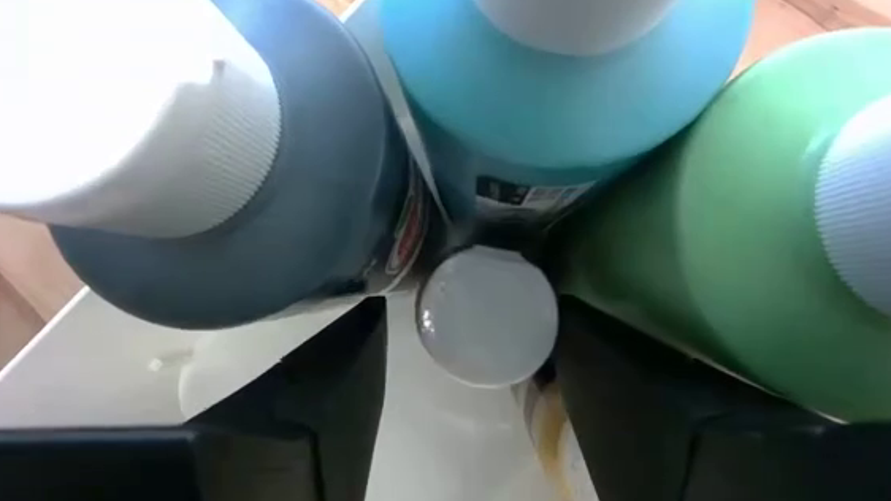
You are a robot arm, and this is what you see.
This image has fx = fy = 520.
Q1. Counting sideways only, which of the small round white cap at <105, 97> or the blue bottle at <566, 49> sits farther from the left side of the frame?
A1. The blue bottle

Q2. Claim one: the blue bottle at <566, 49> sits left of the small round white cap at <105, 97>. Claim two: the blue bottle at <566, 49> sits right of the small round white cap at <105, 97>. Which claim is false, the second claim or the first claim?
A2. The first claim

